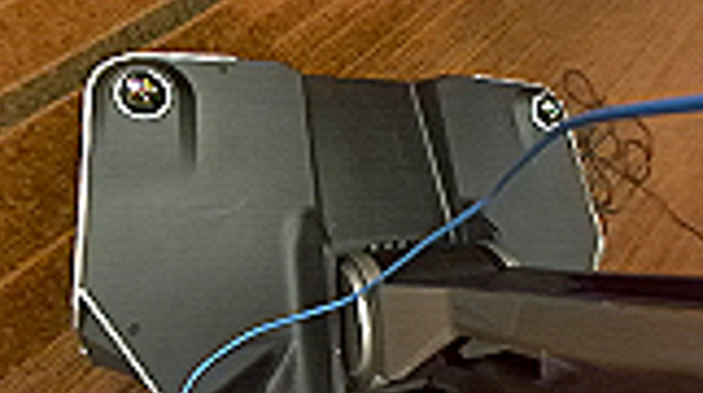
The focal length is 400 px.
Measured from the camera, the spot at pixel (539,307) is 7.8 in away.
Taking depth into account, the spot at pixel (539,307) and the spot at pixel (294,185) are 11.4 in apart.
Measured from the camera, the spot at pixel (294,185) is 17.1 in away.
The camera's distance to the spot at pixel (368,286) comes out to 13.2 in.
The camera depth at the spot at pixel (342,45) is 32.3 in.
